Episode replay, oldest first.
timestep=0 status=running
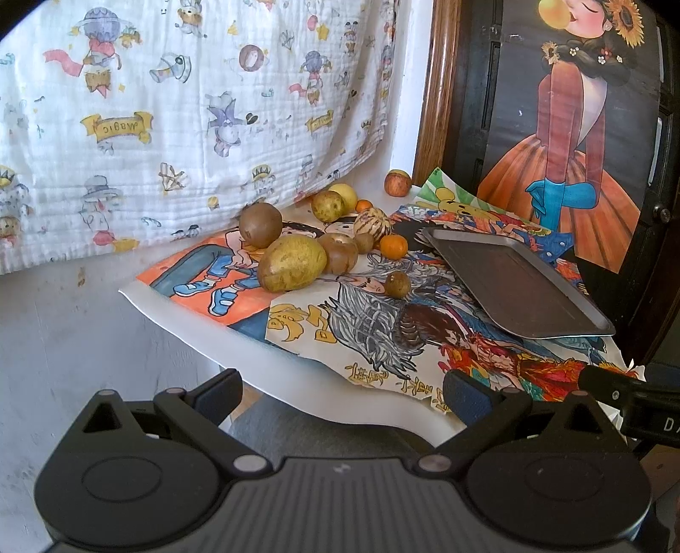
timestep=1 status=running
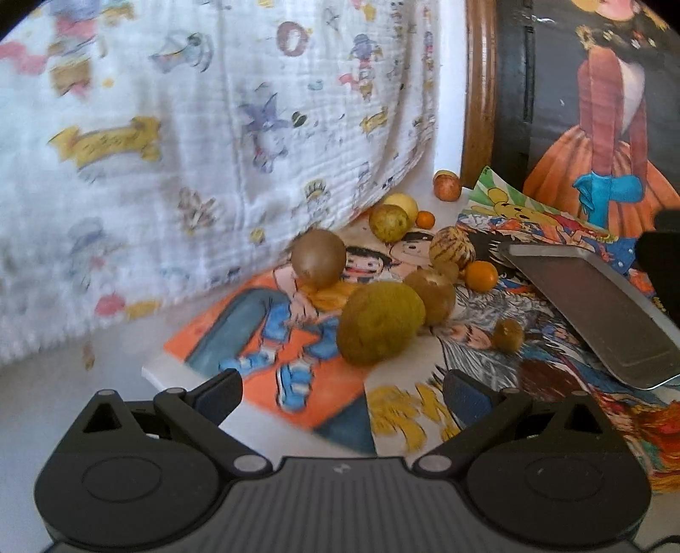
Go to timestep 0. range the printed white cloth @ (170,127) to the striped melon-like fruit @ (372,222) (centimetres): 27.3
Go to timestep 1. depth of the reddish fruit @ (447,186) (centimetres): 62.2
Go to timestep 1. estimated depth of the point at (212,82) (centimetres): 16.5
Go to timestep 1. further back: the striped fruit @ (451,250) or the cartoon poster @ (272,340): striped fruit
